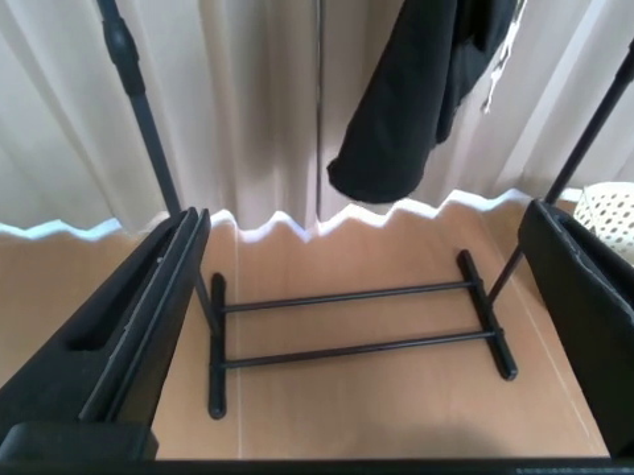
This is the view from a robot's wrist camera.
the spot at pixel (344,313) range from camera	125.5 cm
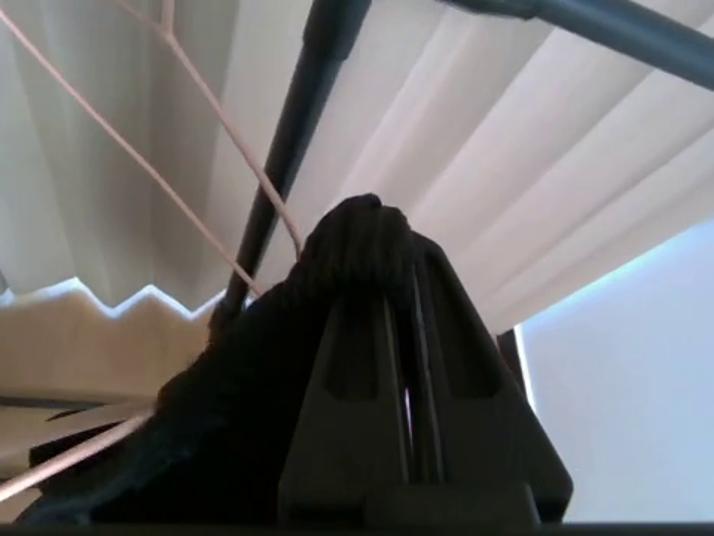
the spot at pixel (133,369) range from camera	118.7 cm
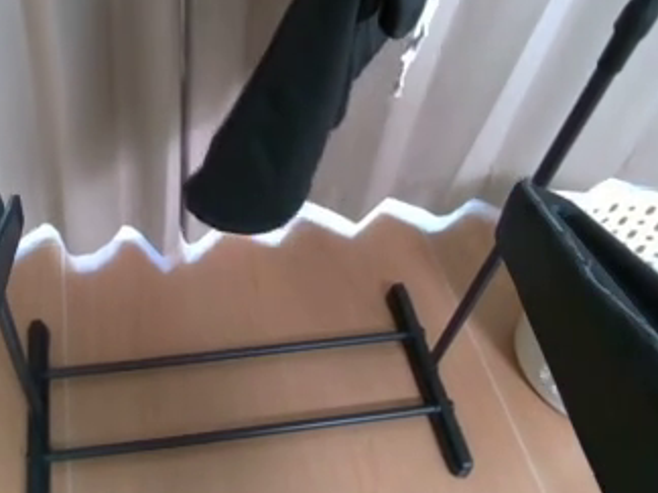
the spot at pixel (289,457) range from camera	123.5 cm
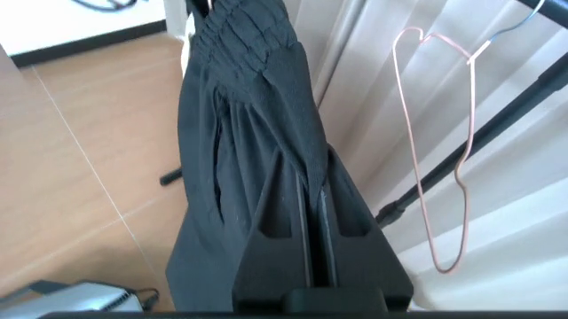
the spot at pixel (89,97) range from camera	154.1 cm
